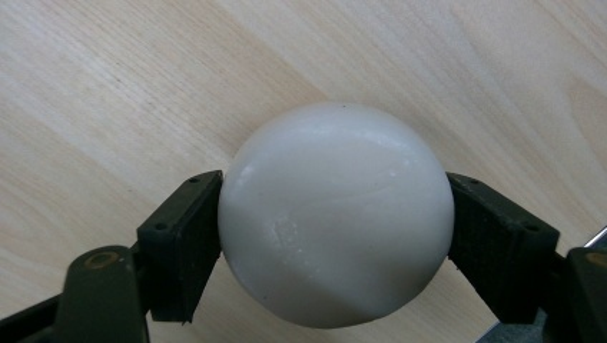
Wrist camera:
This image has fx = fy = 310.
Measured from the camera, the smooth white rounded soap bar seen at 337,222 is 7.1 cm away.
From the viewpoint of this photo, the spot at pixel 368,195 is 7.0 cm away.
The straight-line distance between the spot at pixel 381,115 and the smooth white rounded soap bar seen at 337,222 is 2.9 cm.
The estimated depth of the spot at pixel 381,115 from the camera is 7.7 cm.
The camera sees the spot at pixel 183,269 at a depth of 6.7 cm.
